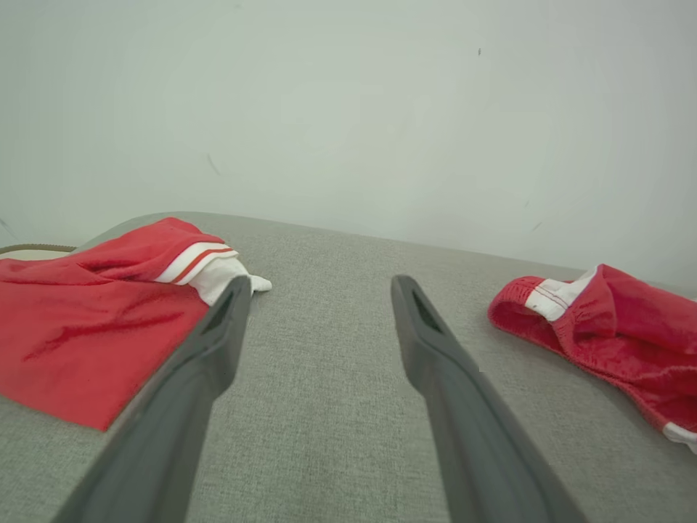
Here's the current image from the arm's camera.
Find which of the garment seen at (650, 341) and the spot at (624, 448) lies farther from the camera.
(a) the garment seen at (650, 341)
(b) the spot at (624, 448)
a
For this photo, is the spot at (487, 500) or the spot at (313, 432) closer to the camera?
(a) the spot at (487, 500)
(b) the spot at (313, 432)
a
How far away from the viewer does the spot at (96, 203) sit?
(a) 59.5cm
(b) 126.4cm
a
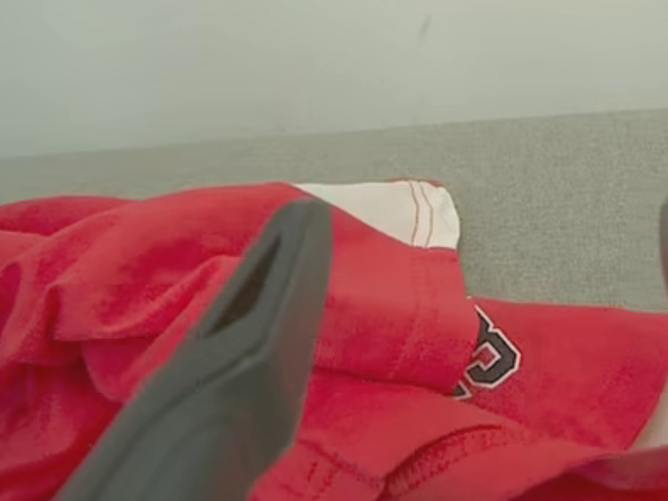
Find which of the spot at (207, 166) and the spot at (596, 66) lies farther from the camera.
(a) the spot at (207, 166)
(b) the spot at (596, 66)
b
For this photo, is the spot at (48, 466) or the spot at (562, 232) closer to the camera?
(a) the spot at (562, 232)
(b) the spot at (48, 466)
b
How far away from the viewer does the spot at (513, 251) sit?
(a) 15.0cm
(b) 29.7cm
b
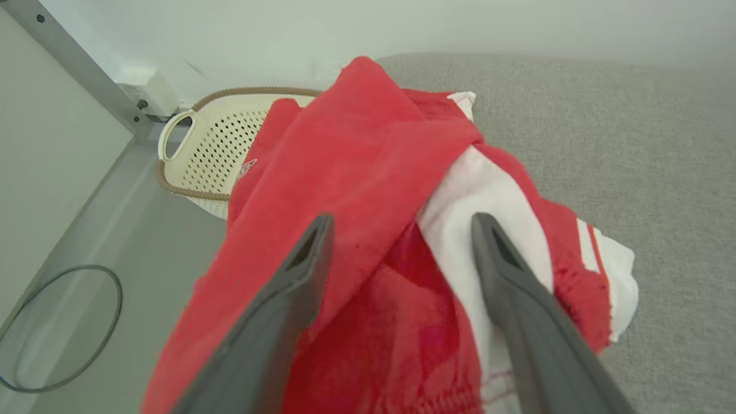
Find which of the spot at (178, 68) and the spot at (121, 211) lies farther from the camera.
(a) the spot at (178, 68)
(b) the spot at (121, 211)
b
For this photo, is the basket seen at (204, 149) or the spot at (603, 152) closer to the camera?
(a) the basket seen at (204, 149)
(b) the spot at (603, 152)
b
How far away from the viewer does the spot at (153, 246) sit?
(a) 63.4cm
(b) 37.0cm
a
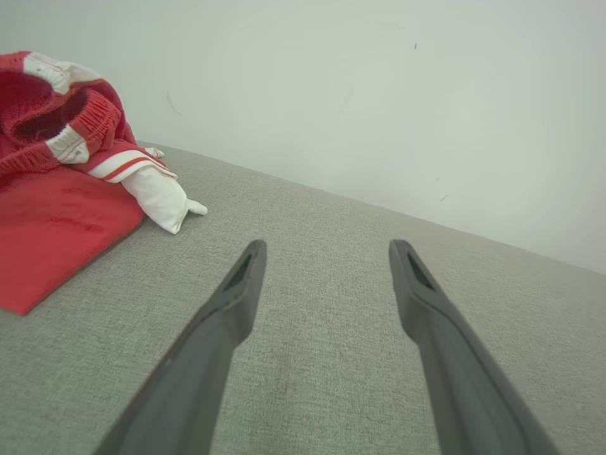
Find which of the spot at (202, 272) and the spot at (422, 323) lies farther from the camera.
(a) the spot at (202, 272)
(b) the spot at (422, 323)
a
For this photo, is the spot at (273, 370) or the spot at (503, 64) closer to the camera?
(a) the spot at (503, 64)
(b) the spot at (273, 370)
b
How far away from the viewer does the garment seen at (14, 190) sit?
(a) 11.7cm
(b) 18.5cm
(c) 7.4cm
b
